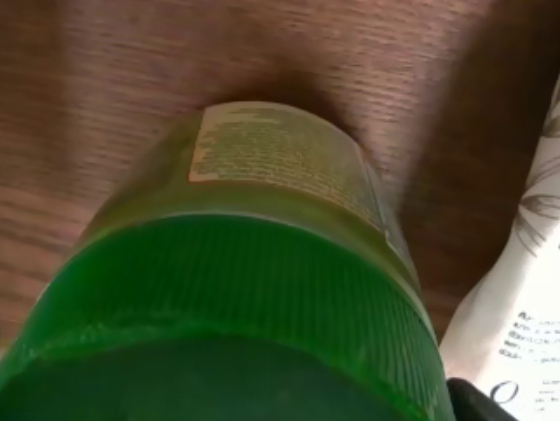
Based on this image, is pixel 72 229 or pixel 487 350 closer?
pixel 487 350

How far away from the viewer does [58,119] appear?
0.135 m

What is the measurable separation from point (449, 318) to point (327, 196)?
0.082 metres

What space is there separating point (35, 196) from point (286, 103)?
0.232ft

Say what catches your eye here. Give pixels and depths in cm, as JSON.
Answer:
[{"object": "green lid", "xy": [218, 364], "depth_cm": 6.0}]

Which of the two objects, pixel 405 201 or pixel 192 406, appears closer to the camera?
pixel 192 406

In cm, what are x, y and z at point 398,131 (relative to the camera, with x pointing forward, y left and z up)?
(13.5, -2.7, 1.8)

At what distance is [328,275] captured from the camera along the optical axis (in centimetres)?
7.2

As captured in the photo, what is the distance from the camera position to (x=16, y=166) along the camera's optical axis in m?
0.141

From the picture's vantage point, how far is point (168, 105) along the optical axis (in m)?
0.133

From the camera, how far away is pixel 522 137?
0.441 ft

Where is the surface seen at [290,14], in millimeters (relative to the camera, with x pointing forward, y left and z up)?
(123, -2, 42)

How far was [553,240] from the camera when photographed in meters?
0.110

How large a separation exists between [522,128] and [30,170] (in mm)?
119

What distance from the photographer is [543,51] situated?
126mm

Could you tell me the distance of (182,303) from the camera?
0.061m
